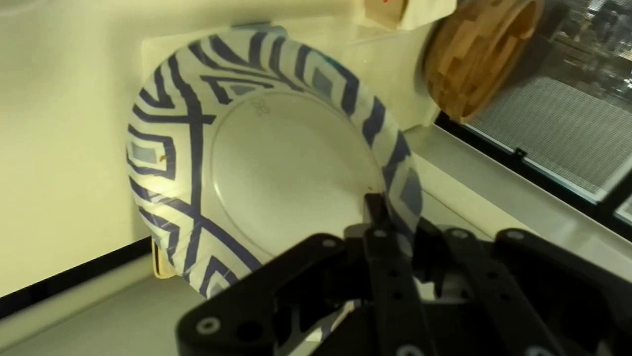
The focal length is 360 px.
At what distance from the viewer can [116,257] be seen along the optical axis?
0.501 m

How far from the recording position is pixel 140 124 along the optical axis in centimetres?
17.7

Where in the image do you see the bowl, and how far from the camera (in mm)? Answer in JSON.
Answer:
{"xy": [292, 168], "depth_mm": 199}

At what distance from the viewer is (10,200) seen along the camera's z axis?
1.106 ft

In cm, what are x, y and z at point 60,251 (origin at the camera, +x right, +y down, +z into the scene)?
(-29.5, 8.3, 41.4)

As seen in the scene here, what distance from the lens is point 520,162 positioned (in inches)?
41.09

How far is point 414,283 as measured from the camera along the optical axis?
93 mm

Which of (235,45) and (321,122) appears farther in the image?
(321,122)

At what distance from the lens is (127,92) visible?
0.358 m

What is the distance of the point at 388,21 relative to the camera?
53.6 cm

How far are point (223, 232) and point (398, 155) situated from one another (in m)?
0.127

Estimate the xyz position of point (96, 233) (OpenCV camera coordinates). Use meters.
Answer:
(-0.268, 0.065, 0.436)

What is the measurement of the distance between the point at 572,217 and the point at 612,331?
1.038 metres

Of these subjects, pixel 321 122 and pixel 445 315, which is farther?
pixel 321 122

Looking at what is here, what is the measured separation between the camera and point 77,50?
303 millimetres

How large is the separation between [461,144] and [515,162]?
0.157 m

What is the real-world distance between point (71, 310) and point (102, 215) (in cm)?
17.3

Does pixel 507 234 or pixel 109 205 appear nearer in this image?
pixel 507 234
